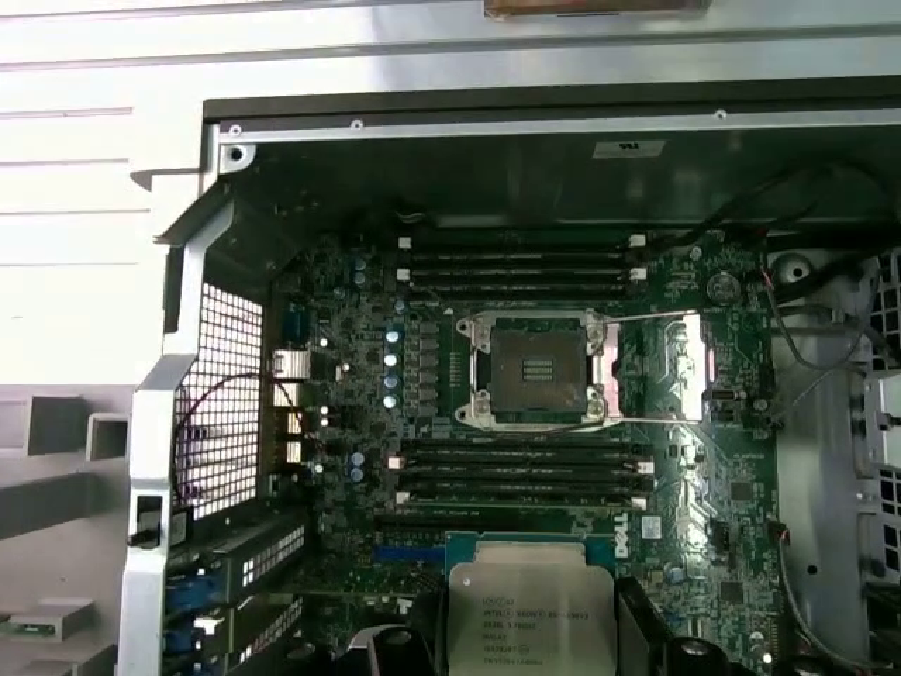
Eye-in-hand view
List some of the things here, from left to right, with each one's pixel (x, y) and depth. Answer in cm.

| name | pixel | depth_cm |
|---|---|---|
| gray plastic part | [31, 426] | 35.0 |
| gray plastic part | [62, 617] | 35.0 |
| gray plastic part | [107, 433] | 35.1 |
| black RAM slot | [385, 523] | 34.5 |
| black RAM slot | [411, 483] | 33.9 |
| black RAM slot | [456, 265] | 35.6 |
| black RAM slot | [459, 279] | 35.5 |
| black RAM slot | [463, 283] | 35.5 |
| black RAM slot | [476, 245] | 35.6 |
| black RAM slot | [506, 495] | 34.2 |
| black RAM slot | [508, 458] | 34.3 |
| metal CPU socket | [531, 371] | 34.6 |
| black RAM slot | [561, 445] | 34.1 |
| black RAM slot | [575, 475] | 33.8 |
| green motherboard | [580, 383] | 34.3 |
| black RAM slot | [614, 293] | 34.4 |

